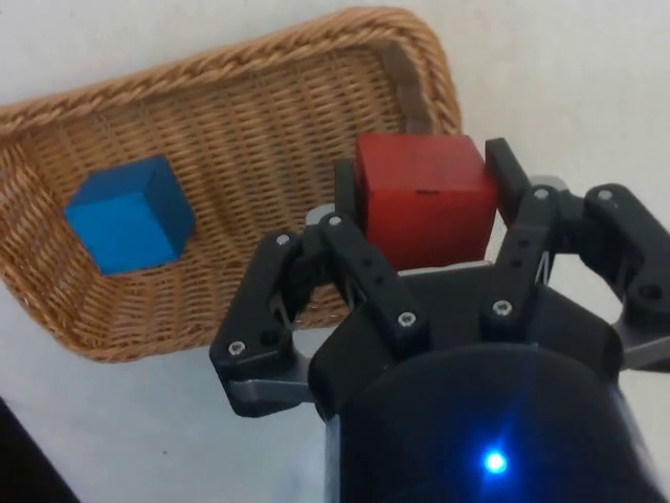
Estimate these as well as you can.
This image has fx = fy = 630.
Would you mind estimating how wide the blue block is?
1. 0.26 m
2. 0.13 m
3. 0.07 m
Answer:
3
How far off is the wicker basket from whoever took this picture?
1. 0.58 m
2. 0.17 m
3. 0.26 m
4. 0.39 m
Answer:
4
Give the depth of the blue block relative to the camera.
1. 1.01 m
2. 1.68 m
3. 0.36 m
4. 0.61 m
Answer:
3
